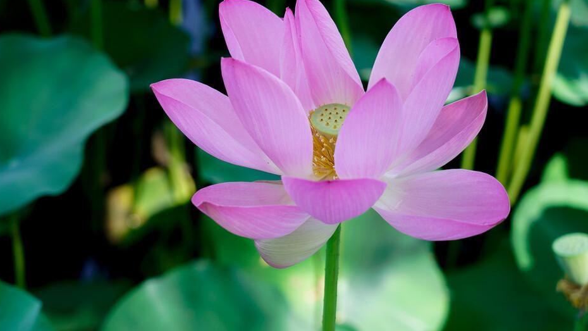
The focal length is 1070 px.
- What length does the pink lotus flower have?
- 8.0 in or so.
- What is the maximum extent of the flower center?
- I'd say 1.8 in.
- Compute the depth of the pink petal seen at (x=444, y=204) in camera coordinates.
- Maybe 23.4 in.
